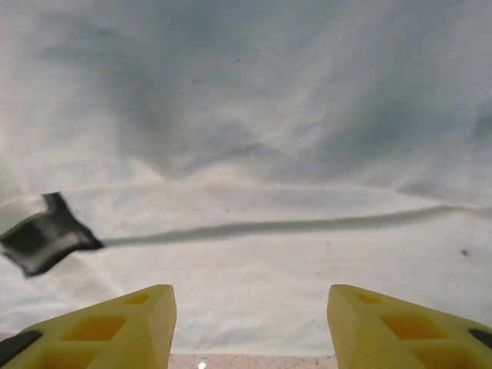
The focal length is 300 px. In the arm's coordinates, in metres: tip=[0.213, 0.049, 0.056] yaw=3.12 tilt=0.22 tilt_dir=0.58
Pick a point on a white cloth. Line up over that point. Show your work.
White cloth: at (260, 154)
Where the gripper would land: (271, 203)
Error right in the picture ≈ -0.005 m
Error up in the picture ≈ 0.025 m
Picture right, in the arm's axes = (cos(yaw), sin(yaw)) = (cos(3.12), sin(3.12)) = (-1.000, 0.022)
Picture up, in the arm's axes = (-sin(yaw), cos(yaw)) = (-0.022, -1.000)
Move = error right × picture right + error up × picture up = -0.005 × (-1.000, 0.022) + 0.025 × (-0.022, -1.000) = (0.004, -0.025) m
New position = tip + move = (0.213, 0.049) + (0.004, -0.025) = (0.217, 0.024) m
Length of the move = √(0.004² + (-0.025)²) = 0.025 m
Lined up to begin with (within 0.02 m)? 0.025 ≥ 0.02, so no
